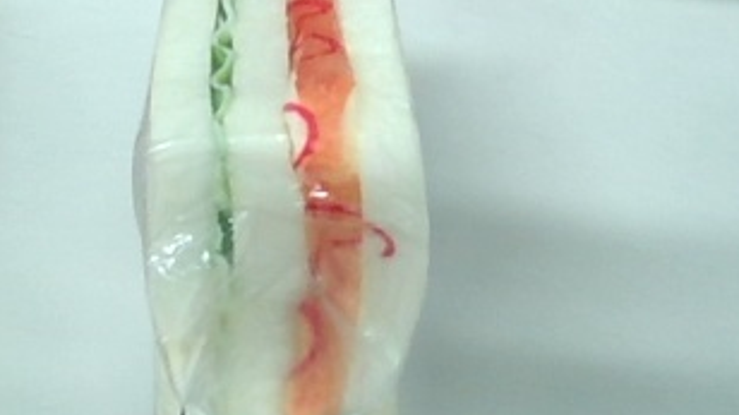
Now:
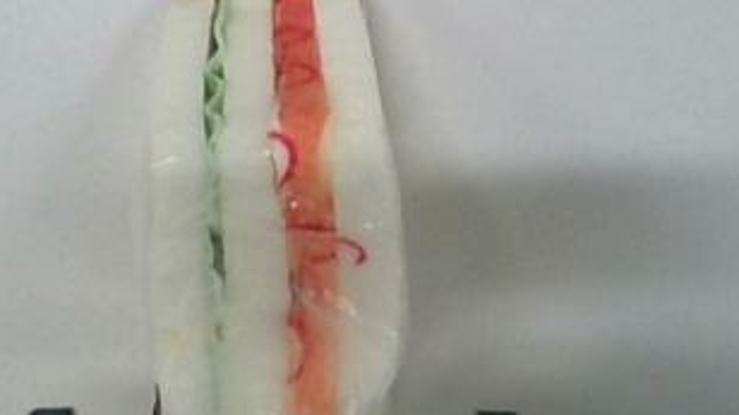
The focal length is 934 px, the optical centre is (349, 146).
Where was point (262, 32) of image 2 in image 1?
moved
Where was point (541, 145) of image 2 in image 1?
[648, 203]
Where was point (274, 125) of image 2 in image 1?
moved
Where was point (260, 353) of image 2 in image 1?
moved
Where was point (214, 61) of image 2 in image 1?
moved
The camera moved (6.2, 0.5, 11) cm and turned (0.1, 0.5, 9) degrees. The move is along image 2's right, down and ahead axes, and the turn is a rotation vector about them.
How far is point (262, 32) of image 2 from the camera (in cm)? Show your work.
Match in image 1: it moved, so can't triangulate
Depth ≈ 20.2 cm
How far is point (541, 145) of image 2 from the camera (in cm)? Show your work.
Match in image 1: (648, 203)
Lens distortion: small
With the camera's turn undone = (648, 203) rotated by (-0.1, -0.5, -9) degrees = (644, 158)
Parallax in x = 644 − 541 = 103 px
Pixels from centre = 644 − 349 = 295 px
Depth = (focal length × move right − pixels from centre × move ahead) / parallax = (934 × 6.2 − 295 × 11) / 103 = (5790.8 − 3245) / 103 = 2545.8 / 103 = 24.7 cm
